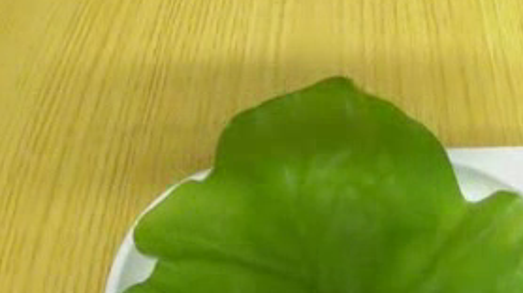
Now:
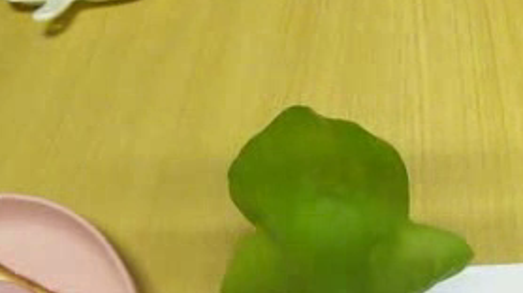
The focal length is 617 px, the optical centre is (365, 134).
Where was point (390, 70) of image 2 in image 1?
out of view
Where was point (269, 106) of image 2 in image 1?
out of view
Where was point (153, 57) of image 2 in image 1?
out of view
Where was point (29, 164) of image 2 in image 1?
out of view
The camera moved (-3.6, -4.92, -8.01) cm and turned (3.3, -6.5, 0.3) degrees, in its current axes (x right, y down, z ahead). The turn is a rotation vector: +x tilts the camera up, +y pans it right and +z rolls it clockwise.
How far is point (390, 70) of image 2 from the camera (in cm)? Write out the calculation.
In image 1: out of view, so can't triangulate
Estimated depth ≈ 36.3 cm
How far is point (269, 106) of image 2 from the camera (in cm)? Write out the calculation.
In image 1: out of view, so can't triangulate
Estimated depth ≈ 35.2 cm
